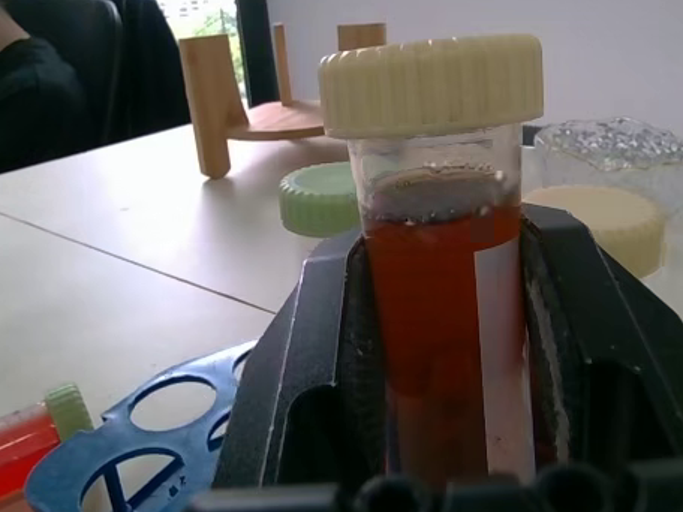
Can you measure the surface at (32, 38) to the surface at (510, 51)? [inches] Reply in plain English.
Straight-line distance, the surface at (32, 38) to the surface at (510, 51): 43.7 in.
What's the camera depth reading for the surface at (252, 2)? [inches] Answer in a sentence.
The picture puts the surface at (252, 2) at a depth of 41.1 in.
From where this photo was taken, how far away is the surface at (140, 294)? [inches] Answer in a sentence.
The picture puts the surface at (140, 294) at a depth of 15.1 in.
How far into the scene is the surface at (32, 38), counting from the camera? [inches] Answer in a sentence.
Relative to the camera, the surface at (32, 38) sits at a depth of 38.7 in.
Estimate how far the surface at (499, 467) lies from the surface at (252, 2) in the physical scene. [inches] Answer in a sentence.
Measured in 3D, the distance from the surface at (252, 2) to the surface at (499, 467) is 42.8 in.
I need to know if the surface at (450, 385) is closer than 8 in to the camera.
Yes
